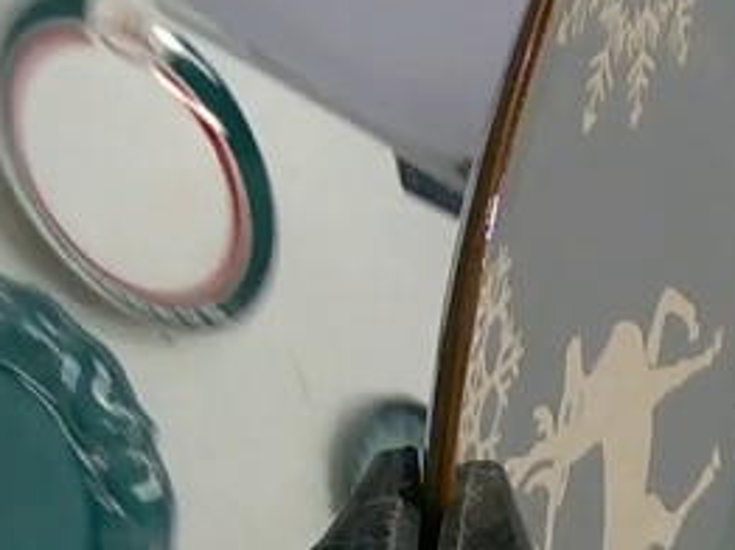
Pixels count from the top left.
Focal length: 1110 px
How far off is the spot at (253, 217) from whoever took this picture?
1. 675 millimeters 2. 402 millimeters 3. 1135 millimeters 4. 239 millimeters
1
What is the Euclidean distance between the spot at (237, 450) and the spot at (164, 514)?
1. 62 millimeters 2. 96 millimeters 3. 148 millimeters 4. 40 millimeters
2
Guess how far the spot at (245, 481) is from the lens.
1. 899 millimeters 2. 410 millimeters 3. 607 millimeters
3
What's the z-distance of the spot at (548, 211) from the camera?
1. 84 millimeters 2. 323 millimeters 3. 165 millimeters
3
300 millimeters: is the spot at (164, 514) farther than that from the camera?
1. Yes 2. No
1
Give me the range from the camera to the spot at (237, 450).
1. 384 millimeters 2. 609 millimeters
2
Say the depth of the spot at (509, 130).
1. 830 millimeters 2. 456 millimeters 3. 250 millimeters 4. 137 millimeters
4
The spot at (329, 369) — depth?
1. 708 millimeters 2. 1484 millimeters
1
